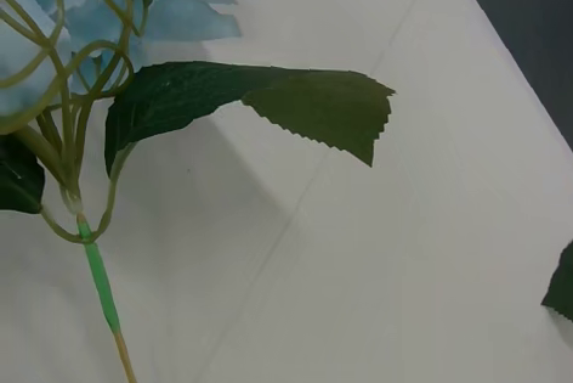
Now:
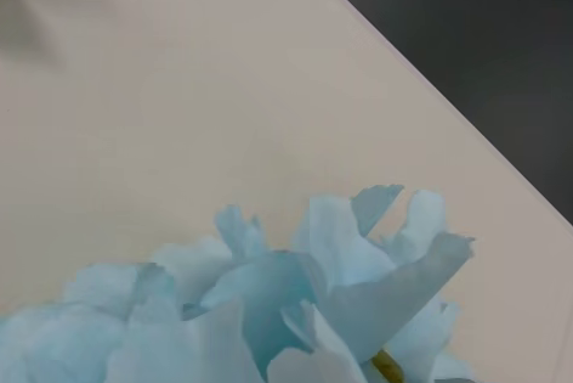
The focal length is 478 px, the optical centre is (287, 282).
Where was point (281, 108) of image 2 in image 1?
out of view
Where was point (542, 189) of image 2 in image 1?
out of view
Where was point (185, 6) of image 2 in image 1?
out of view
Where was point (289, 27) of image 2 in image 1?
out of view
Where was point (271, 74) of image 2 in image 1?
out of view
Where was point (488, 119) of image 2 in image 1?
out of view
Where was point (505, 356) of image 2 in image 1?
[312, 49]
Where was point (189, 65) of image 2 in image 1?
out of view
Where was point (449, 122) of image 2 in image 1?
out of view
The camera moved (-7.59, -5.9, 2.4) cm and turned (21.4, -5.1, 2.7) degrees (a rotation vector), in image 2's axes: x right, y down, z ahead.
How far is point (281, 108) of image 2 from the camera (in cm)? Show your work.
Match in image 1: out of view, so can't triangulate
Depth by eye ≈ 20.7 cm
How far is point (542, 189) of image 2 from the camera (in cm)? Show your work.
Match in image 1: out of view, so can't triangulate
Depth by eye ≈ 28.0 cm
